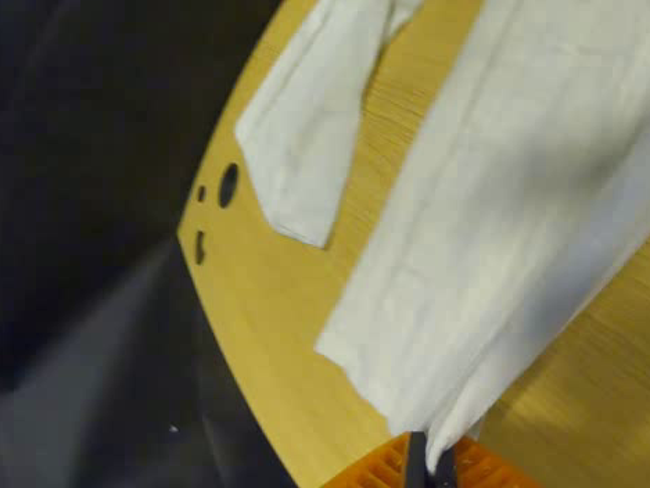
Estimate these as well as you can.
What's the as-the-crow-flies distance from the spot at pixel (191, 433) to the spot at pixel (280, 365)? Use centimeters.
36.6 cm
Where along the depth axis is the spot at pixel (208, 415), counting from the camera? Use centimeters.
60.1 cm
I'd like the distance from the camera to the spot at pixel (191, 433). Use centimeters.
57.6 cm
Looking at this photo, what's the depth of the spot at pixel (280, 365)? Use centimeters.
32.4 cm
is the spot at pixel (186, 94) further away than 30 cm from cam
(yes/no)
yes
How far is the spot at pixel (222, 178) from me, looking through this camera? Use centimeters.
49.6 cm
The spot at pixel (311, 334) — depth? Use centimeters.
29.5 cm
